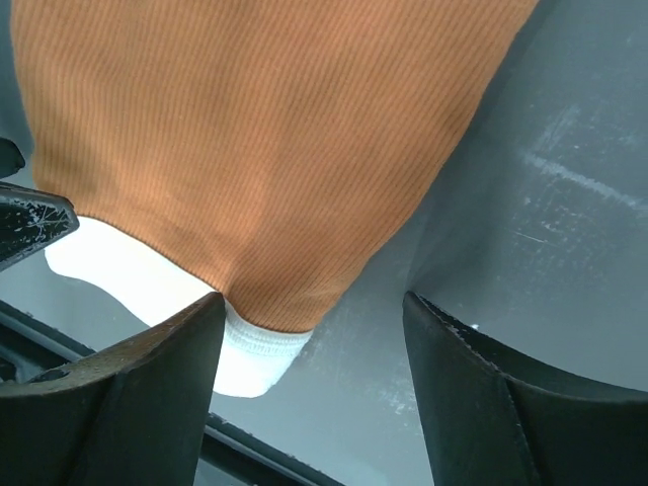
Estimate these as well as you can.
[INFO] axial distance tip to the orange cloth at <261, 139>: 3.3 centimeters.
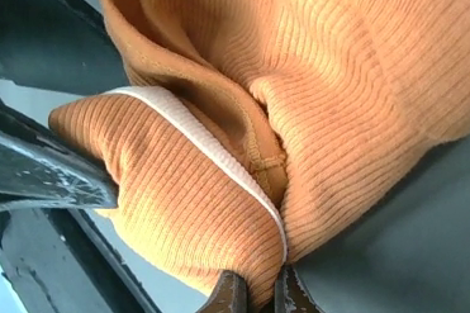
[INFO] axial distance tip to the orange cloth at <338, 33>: 1.6 centimeters.
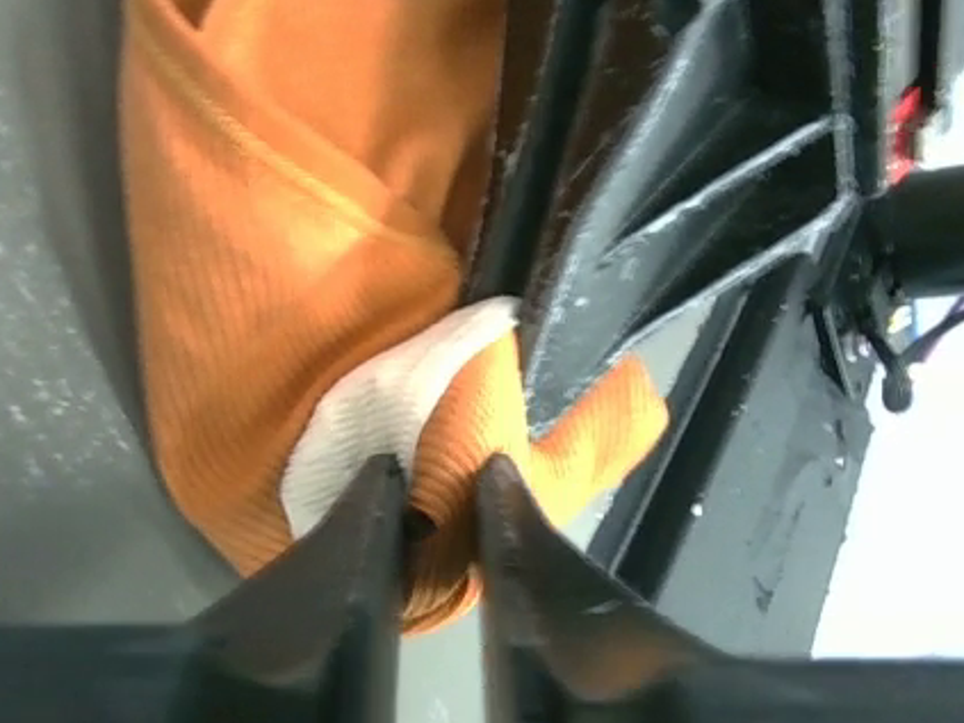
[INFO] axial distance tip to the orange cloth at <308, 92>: 5.1 centimeters.
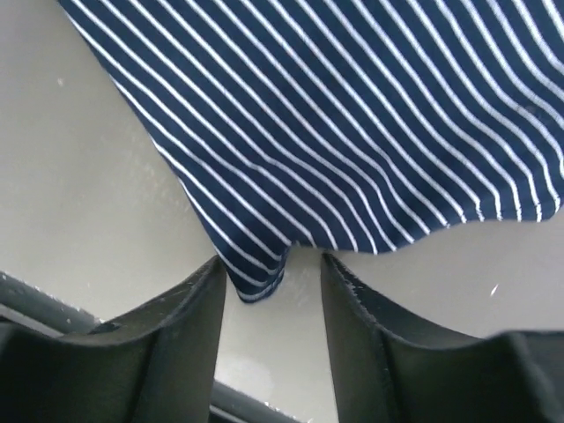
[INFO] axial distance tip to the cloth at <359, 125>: 2.4 centimeters.
